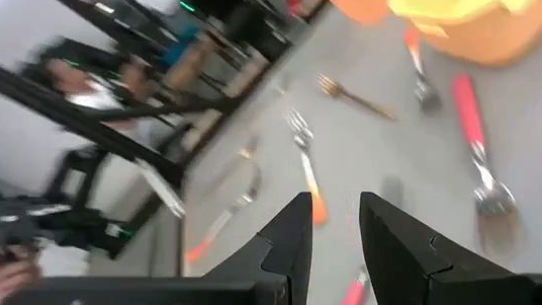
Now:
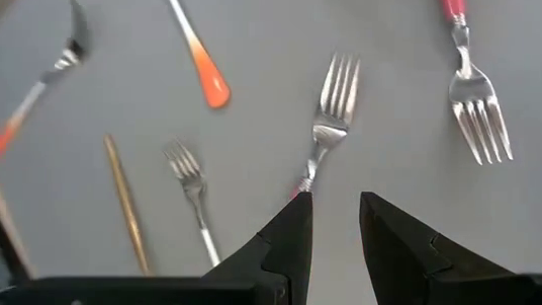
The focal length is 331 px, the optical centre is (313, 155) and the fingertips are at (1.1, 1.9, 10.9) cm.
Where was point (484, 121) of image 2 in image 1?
[505, 218]
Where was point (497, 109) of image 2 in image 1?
[514, 207]
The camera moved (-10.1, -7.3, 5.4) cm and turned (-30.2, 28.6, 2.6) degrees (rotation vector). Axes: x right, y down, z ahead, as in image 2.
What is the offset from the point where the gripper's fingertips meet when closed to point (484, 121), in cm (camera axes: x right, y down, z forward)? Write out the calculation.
Match in image 1: (505, 218)
Lens distortion: small
Corrected for the turn = (505, 218) rotated by (30.2, -28.6, -2.6) degrees = (321, 34)
Parallax in x = 321 - 484 = -163 px
Pixels from centre = 321 - 313 = 8 px
Depth = (focal length * move right - pixels from centre * move ahead) / parallax = (331 * (-10.1) - 8 * 5.4) / (-163) = (-3343.1 - 43.2) / (-163) = -3386.3 / (-163) = 20.8 cm
Right of the camera = (x - centre x) * depth / focal length = (484 - 313) * 20.8 / 331 = 10.7 cm
Down from the camera = (y - centre y) * depth / focal length = (121 - 155) * 20.8 / 331 = -2.1 cm
From the fingertips = (right, down, depth) - fingertips = (10.7, -2.1, 20.8) - (1.1, 1.9, 10.9) = (9.6, -4.0, 9.9) cm
Would the fingertips close on that exact spot? no
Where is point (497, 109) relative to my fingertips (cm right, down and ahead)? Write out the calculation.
Match in image 1: (514, 207)
Lens distortion: small
Corrected for the turn = (514, 207) rotated by (30.2, -28.6, -2.6) degrees = (329, 23)
Parallax in x = 329 - 497 = -168 px
Pixels from centre = 329 - 313 = 16 px
Depth = (focal length * move right - pixels from centre * move ahead) / parallax = (331 * (-10.1) - 16 * 5.4) / (-168) = (-3343.1 - 86.4) / (-168) = -3429.5 / (-168) = 20.4 cm
Right of the camera = (x - centre x) * depth / focal length = (497 - 313) * 20.4 / 331 = 11.3 cm
Down from the camera = (y - centre y) * depth / focal length = (109 - 155) * 20.4 / 331 = -2.8 cm
From the fingertips = (right, down, depth) - fingertips = (11.3, -2.8, 20.4) - (1.1, 1.9, 10.9) = (10.2, -4.7, 9.5) cm
Would the fingertips close on that exact spot? no
